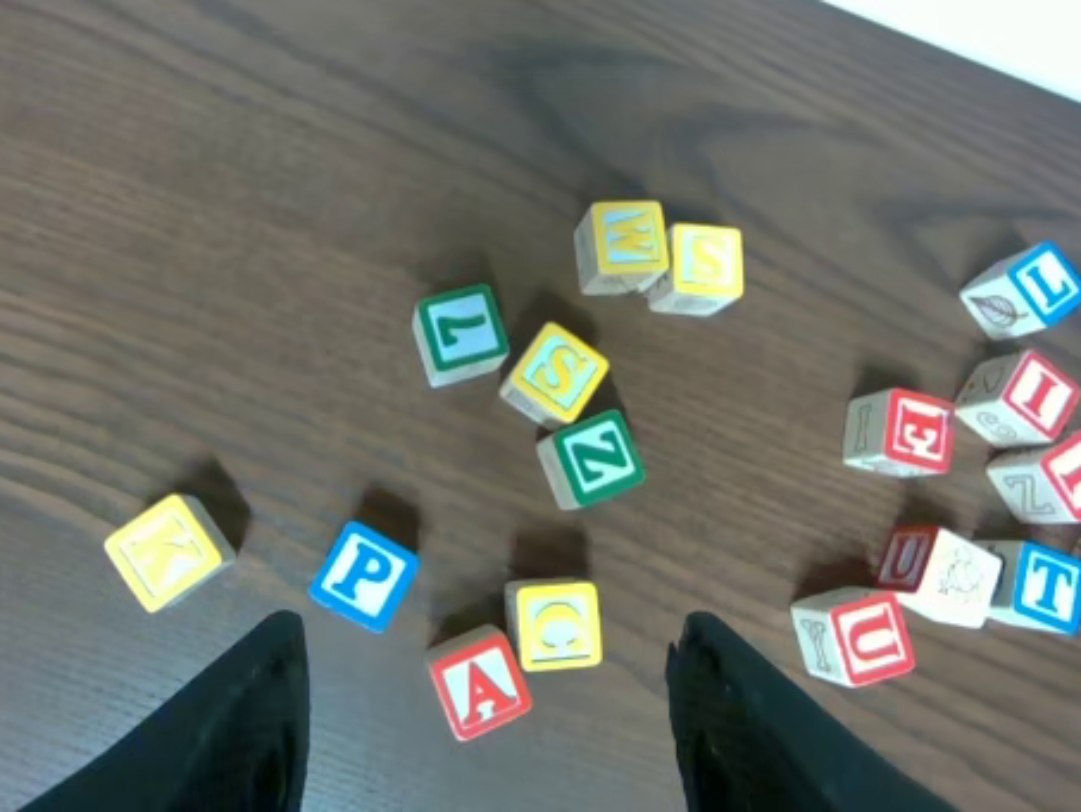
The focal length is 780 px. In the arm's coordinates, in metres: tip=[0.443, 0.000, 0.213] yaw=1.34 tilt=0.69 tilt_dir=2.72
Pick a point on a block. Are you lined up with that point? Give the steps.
Block: pixel (170, 548)
Going straight down, the gripper lands at: (396, 590)
Gap right in the picture ~ -0.079 m
Gap up in the picture ~ 0.013 m
Picture right, in the arm's axes = (cos(yaw), sin(yaw)) = (cos(1.34), sin(1.34)) = (0.229, 0.973)
Picture up, in the arm's axes = (-sin(yaw), cos(yaw)) = (-0.973, 0.229)
Move = gap right * picture right + gap up * picture up = -0.079 * (0.229, 0.973) + 0.013 * (-0.973, 0.229) = (-0.031, -0.074) m
Target = tip + move = (0.443, 0.000) + (-0.031, -0.074) = (0.412, -0.074) m
Distance to move = sqrt((-0.031)**2 + (-0.074)**2) = 0.080 m
Lined up (within 0.02 m)? 0.080 >= 0.02, so no
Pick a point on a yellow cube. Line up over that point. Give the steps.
Yellow cube: pixel (555, 379)
Going straight down, the gripper lands at: (396, 590)
Gap right in the picture ~ 0.058 m
Gap up in the picture ~ 0.079 m
Picture right, in the arm's axes = (cos(yaw), sin(yaw)) = (cos(1.34), sin(1.34)) = (0.229, 0.973)
Picture up, in the arm's axes = (-sin(yaw), cos(yaw)) = (-0.973, 0.229)
Move = gap right * picture right + gap up * picture up = 0.058 * (0.229, 0.973) + 0.079 * (-0.973, 0.229) = (-0.064, 0.075) m
Target = tip + move = (0.443, 0.000) + (-0.064, 0.075) = (0.379, 0.075) m
Distance to move = sqrt((-0.064)**2 + 0.075**2) = 0.099 m
Lined up already (within 0.02 m)? 0.099 >= 0.02, so no
